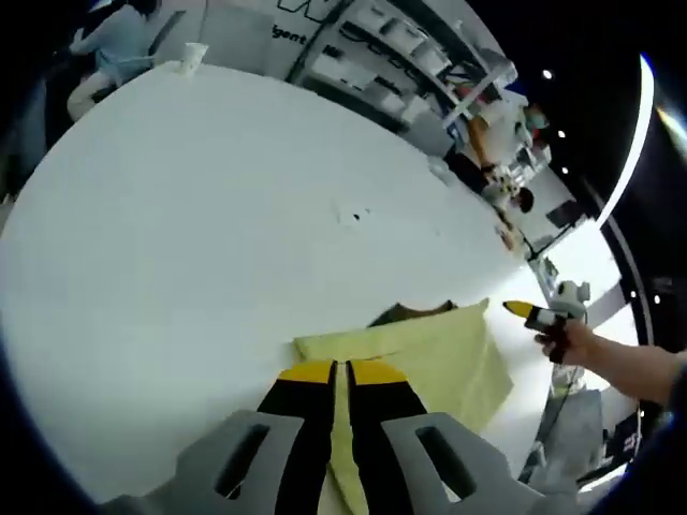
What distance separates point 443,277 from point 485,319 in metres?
0.140

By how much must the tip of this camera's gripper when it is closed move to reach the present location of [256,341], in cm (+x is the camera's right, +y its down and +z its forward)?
(-6.4, 1.0, 2.3)

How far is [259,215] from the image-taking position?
0.215 metres

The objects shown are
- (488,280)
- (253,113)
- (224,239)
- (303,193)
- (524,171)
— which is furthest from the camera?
(524,171)

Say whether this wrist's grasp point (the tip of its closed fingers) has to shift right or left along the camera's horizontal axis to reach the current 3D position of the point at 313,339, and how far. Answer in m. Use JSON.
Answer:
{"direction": "left", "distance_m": 0.023}

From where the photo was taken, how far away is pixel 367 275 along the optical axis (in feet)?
0.837

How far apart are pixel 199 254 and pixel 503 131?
5.084 ft

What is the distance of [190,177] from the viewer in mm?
187

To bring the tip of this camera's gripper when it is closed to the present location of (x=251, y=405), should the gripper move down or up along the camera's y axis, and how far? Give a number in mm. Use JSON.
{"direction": "down", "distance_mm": 47}

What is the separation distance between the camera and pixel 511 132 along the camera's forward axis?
0.961 meters

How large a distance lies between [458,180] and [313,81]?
63.61 inches

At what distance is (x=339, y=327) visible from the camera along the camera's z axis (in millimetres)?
196

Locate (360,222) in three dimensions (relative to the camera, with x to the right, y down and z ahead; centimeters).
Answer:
(1.7, -4.7, 30.7)

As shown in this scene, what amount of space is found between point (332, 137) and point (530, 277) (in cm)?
155.0

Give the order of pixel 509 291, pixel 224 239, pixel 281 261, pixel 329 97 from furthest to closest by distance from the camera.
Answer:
pixel 329 97 > pixel 509 291 > pixel 281 261 > pixel 224 239

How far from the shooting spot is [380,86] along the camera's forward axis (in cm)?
173.8

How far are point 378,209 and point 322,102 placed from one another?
495mm

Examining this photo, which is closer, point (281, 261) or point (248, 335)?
point (248, 335)

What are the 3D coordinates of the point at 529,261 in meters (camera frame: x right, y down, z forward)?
(1.775, 0.036, 1.701)

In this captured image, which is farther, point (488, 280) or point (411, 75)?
point (411, 75)

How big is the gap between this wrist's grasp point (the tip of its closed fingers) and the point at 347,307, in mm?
89

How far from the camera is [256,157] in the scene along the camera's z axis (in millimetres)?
265

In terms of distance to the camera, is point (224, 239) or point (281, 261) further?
point (281, 261)

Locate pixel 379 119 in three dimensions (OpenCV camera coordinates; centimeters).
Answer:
(35.9, -155.6, 222.1)

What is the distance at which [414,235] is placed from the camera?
0.382m

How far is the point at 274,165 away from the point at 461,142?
147.30 inches

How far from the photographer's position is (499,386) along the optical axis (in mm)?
287
